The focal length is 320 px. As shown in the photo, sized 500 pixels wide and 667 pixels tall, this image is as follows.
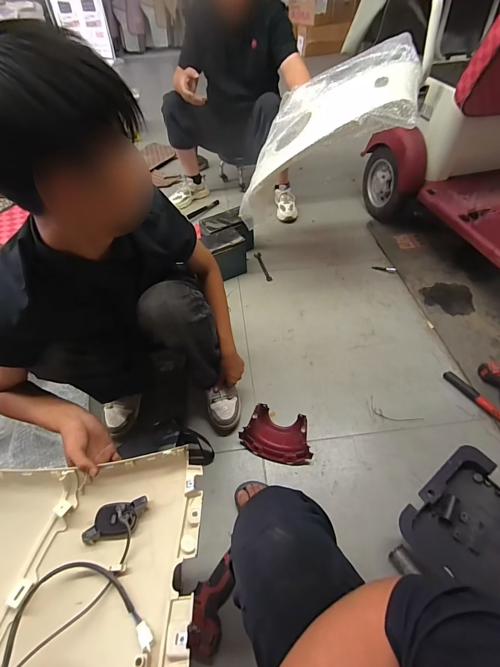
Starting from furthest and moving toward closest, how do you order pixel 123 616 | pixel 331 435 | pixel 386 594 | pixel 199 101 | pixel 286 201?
1. pixel 286 201
2. pixel 199 101
3. pixel 331 435
4. pixel 123 616
5. pixel 386 594

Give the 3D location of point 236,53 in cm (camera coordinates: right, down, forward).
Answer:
(-6.5, -131.2, 147.9)

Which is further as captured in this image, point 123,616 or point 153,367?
point 153,367

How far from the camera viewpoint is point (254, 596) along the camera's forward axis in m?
0.36

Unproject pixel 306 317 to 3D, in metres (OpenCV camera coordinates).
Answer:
(0.239, -0.067, 1.322)

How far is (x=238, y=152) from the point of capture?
1.82 meters

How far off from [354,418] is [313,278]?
701 millimetres

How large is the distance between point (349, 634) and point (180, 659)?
27.3 centimetres

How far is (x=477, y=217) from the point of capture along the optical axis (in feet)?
4.22

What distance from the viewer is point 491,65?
3.529 feet

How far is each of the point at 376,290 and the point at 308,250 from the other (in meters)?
0.42

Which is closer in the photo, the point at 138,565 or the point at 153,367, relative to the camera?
the point at 138,565

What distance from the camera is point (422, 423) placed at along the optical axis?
1.01m

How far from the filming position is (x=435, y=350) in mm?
1193

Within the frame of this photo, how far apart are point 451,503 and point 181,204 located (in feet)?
6.26

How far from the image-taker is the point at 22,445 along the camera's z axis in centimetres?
92.9

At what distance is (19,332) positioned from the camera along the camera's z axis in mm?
537

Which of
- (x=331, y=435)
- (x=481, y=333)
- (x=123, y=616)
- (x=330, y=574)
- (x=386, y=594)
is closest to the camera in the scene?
(x=386, y=594)

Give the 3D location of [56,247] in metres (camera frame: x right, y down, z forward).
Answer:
(-0.315, -0.141, 0.514)

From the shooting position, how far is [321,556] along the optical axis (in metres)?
0.37

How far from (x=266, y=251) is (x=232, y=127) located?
2.426 ft

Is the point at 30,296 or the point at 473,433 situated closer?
the point at 30,296

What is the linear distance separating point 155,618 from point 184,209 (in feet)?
6.33
